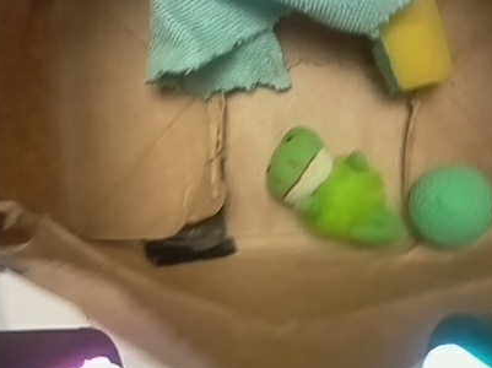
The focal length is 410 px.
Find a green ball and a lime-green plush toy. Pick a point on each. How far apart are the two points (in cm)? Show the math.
Green ball: pixel (453, 207), depth ≈ 20.3 cm
Lime-green plush toy: pixel (338, 187), depth ≈ 21.1 cm
Gap in the image plane ≈ 5.9 cm
Depth gap = 21.1 - 20.3 = 0.8 cm
Straight-line distance = √(gap in the image plane² + depth gap²) = √(5.9² + 0.8²) = 6.0 cm
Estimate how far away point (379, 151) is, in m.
0.242
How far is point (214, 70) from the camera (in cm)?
22.2
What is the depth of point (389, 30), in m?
0.188
